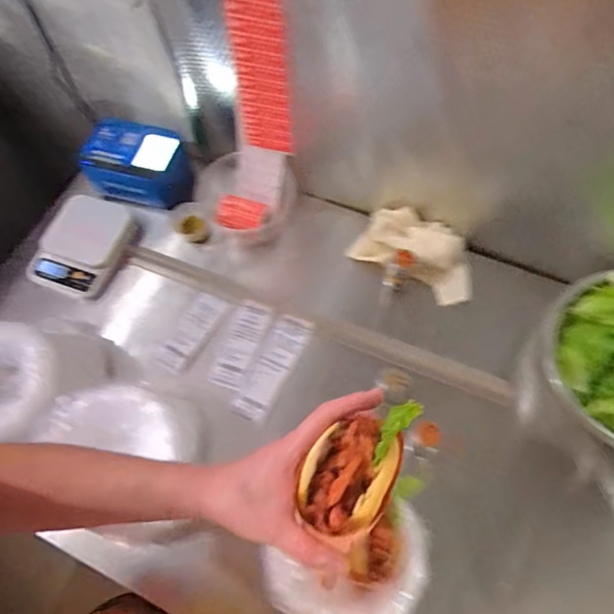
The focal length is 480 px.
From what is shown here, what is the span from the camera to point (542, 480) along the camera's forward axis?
0.790 meters

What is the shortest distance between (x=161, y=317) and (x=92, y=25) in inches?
19.67

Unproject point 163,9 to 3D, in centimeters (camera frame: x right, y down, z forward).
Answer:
(-20.8, -43.1, 69.3)

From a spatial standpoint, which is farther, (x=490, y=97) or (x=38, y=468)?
(x=490, y=97)

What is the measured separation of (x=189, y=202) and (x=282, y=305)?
0.252 meters

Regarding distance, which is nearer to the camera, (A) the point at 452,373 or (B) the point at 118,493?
(B) the point at 118,493

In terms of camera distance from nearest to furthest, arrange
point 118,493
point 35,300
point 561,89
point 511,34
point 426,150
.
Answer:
point 118,493 < point 511,34 < point 561,89 < point 426,150 < point 35,300

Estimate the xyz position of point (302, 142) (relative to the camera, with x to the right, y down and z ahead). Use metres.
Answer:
(-0.007, -0.267, 0.777)

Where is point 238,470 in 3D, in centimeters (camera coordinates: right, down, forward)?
(-5.5, 13.2, 38.5)

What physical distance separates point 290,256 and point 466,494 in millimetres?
517

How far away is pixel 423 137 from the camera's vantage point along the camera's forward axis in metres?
0.714

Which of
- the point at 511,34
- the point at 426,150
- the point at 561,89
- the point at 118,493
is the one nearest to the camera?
the point at 118,493

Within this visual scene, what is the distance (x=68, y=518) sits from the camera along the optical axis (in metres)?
0.416

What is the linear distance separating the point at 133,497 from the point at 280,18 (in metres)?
0.591

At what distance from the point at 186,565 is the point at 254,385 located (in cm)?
26.5

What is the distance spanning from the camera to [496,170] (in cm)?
74.7

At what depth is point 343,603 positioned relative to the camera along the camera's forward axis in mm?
530

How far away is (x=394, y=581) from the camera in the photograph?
20.93 inches

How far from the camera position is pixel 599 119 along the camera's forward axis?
65.1 cm

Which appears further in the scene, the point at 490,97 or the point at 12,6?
the point at 12,6

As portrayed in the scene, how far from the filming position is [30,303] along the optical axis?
80.5 cm

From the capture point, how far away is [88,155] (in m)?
0.853

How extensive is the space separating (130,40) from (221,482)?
751 mm
